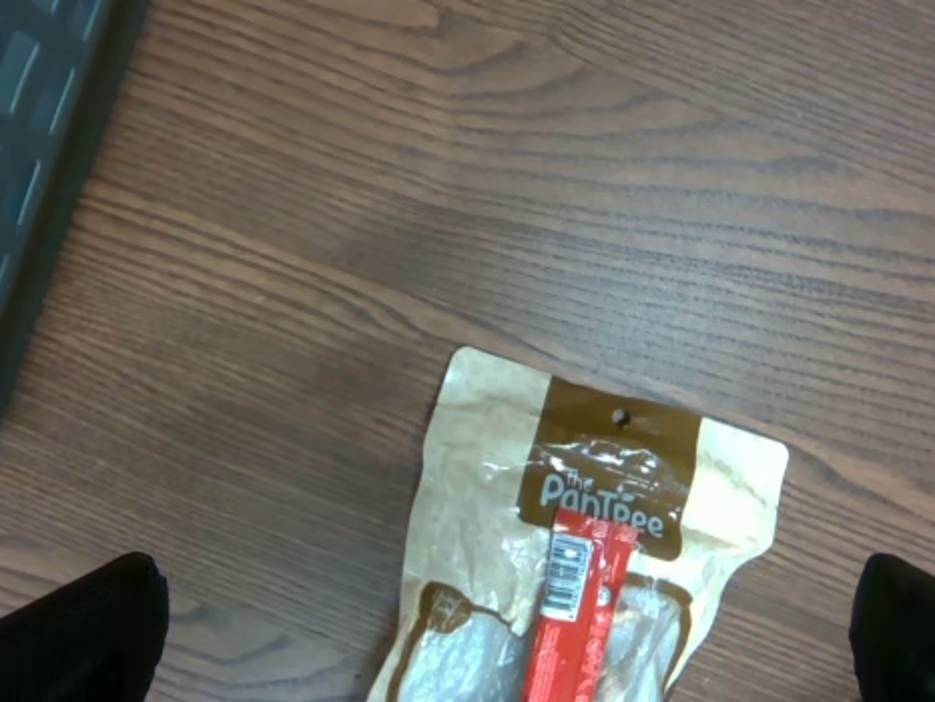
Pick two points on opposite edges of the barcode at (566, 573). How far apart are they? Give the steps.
Physical size ≈ 3.2 cm
Edge pixels: (558, 618), (573, 537)
Size in the image = √((573 − 558)² + (618 − 537)²) = 82 px
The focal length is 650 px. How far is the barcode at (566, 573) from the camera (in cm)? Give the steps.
Distance from the camera = focal length × physical size ÷ size in the image = 650 × 3.2 ÷ 82 = 25.4 cm
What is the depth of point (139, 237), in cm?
28.6
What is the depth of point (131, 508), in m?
0.290
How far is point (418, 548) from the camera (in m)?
0.278
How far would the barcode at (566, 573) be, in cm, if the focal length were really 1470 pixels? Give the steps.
Distance from the camera = focal length × physical size ÷ size in the image = 1470 × 3.2 ÷ 82 = 57.4 cm
